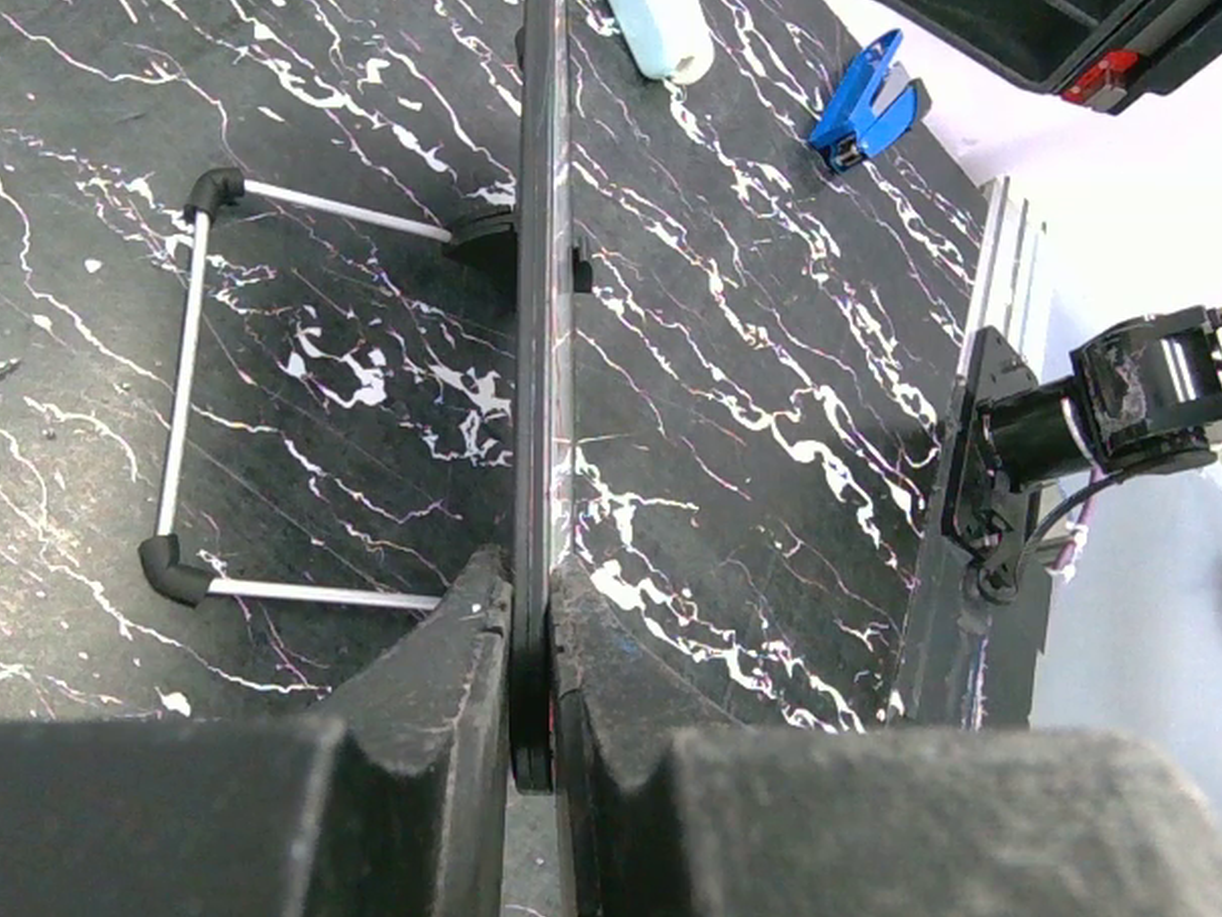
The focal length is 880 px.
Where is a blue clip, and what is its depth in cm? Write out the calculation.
Position in the image: (875, 108)
Endpoints: (843, 75), (898, 138)
Span in the image = √((898 − 843)² + (138 − 75)²) = 84 px
True span ≈ 5.9 cm
Depth = focal length × true span / span in the image = 880 × 5.9 / 84 = 61.8 cm
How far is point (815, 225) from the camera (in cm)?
55.6
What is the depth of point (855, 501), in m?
0.494
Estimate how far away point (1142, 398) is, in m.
0.493
